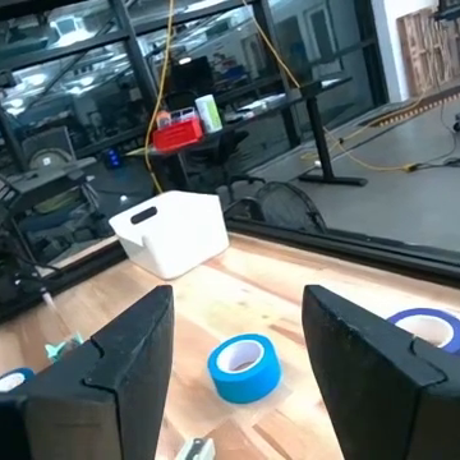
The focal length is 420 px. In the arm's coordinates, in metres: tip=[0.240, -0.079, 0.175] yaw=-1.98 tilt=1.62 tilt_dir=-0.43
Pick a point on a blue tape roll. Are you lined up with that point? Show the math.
Blue tape roll: at (243, 362)
Where the gripper would land if lowered vertically: below the image
Gap right in the image ≈ -0.034 m
Gap up in the image ≈ 0.222 m
Image right, in the arm's axes = (cos(yaw), sin(yaw)) = (cos(-1.98), sin(-1.98)) = (-0.398, -0.917)
Image up, in the arm's axes = (-sin(yaw), cos(yaw)) = (0.917, -0.398)
Move = gap right · image right + gap up · image up = -0.034 · (-0.398, -0.917) + 0.222 · (0.917, -0.398) = (0.217, -0.057) m
Target = tip + move = (0.240, -0.079) + (0.217, -0.057) = (0.457, -0.136) m
Distance to move = √(0.217² + (-0.057)²) = 0.224 m
Lined up (within 0.02 m)? 0.224 ≥ 0.02, so no
